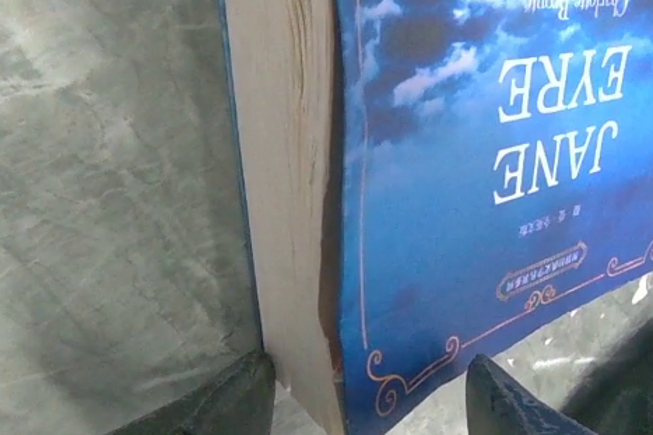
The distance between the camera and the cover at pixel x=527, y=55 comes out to 12.9 cm.
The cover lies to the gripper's right.
